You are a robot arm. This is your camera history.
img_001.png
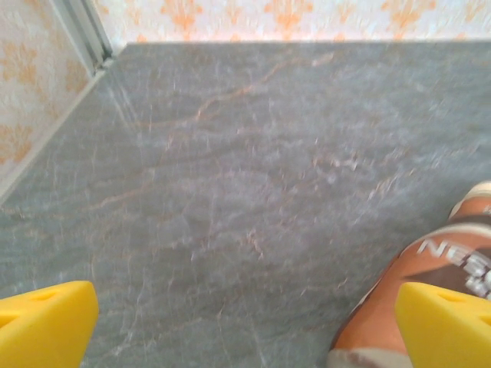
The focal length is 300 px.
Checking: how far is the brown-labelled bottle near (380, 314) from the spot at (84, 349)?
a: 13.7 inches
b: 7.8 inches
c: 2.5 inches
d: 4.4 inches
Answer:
d: 4.4 inches
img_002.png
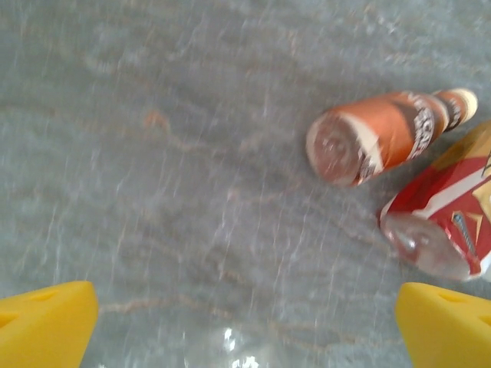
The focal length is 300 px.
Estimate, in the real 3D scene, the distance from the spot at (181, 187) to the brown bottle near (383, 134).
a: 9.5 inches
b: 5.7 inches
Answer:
b: 5.7 inches
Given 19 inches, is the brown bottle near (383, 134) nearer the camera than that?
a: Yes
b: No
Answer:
a: Yes
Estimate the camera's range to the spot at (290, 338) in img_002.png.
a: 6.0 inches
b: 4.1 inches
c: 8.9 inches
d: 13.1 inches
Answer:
c: 8.9 inches
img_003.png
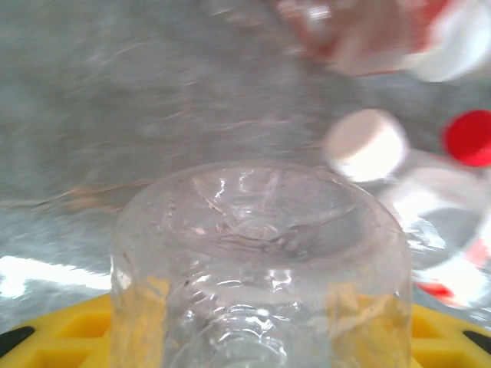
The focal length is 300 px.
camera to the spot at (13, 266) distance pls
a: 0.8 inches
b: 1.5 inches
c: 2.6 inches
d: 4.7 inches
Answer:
d: 4.7 inches
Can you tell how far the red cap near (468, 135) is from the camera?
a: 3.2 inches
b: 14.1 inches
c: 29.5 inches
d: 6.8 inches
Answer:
d: 6.8 inches
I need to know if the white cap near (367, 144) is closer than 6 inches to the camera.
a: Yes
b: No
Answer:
a: Yes
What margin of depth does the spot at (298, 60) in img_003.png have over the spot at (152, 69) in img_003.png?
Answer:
1.1 inches
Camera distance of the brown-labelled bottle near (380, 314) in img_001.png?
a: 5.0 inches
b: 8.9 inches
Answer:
a: 5.0 inches
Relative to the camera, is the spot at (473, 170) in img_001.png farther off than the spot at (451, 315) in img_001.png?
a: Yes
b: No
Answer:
a: Yes
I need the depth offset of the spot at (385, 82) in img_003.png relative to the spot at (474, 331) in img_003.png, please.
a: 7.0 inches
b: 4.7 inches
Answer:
b: 4.7 inches
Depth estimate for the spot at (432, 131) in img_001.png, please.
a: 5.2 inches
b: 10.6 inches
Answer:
b: 10.6 inches
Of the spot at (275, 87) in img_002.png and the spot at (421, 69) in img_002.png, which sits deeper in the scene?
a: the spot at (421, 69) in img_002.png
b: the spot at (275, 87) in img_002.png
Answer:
a: the spot at (421, 69) in img_002.png
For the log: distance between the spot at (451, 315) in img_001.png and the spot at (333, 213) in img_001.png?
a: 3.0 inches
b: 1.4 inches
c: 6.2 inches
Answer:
c: 6.2 inches
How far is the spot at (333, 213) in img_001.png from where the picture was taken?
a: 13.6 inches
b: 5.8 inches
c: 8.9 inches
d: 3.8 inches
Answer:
c: 8.9 inches
